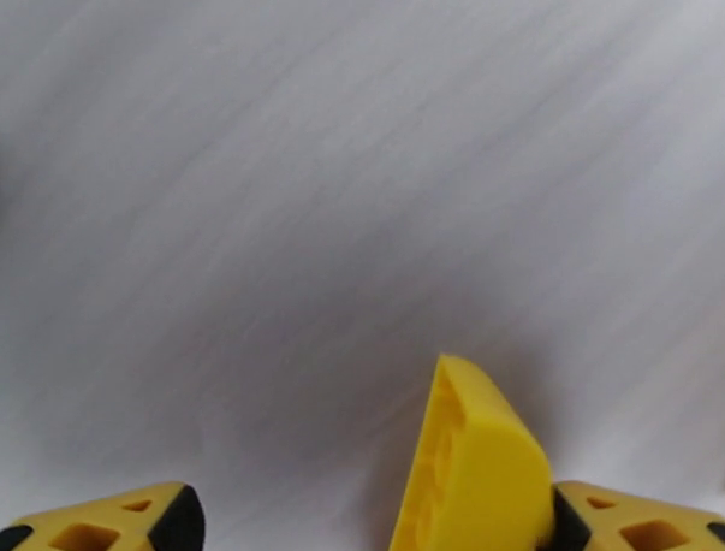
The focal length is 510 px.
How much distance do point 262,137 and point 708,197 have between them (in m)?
0.10

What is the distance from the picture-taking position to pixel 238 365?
0.325 ft

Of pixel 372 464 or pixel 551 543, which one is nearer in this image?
pixel 551 543

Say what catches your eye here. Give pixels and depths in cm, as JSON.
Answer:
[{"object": "curved yellow lego", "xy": [468, 485], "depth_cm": 6.7}]

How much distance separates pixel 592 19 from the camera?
0.09m

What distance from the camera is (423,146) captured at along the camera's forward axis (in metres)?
0.10

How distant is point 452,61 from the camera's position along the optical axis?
9.3 centimetres

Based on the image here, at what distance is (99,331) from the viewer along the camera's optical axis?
3.84 inches

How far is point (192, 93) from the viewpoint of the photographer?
0.304 feet

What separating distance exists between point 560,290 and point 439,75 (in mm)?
50

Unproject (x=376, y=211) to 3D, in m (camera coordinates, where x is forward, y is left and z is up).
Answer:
(0.096, -0.003, 0.012)

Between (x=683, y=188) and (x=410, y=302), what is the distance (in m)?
0.07

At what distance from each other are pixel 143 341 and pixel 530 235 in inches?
3.25

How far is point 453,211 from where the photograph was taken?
0.10 m

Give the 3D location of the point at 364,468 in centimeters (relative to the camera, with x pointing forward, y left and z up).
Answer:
(10.2, -0.1, -4.1)

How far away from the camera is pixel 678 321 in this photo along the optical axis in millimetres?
101
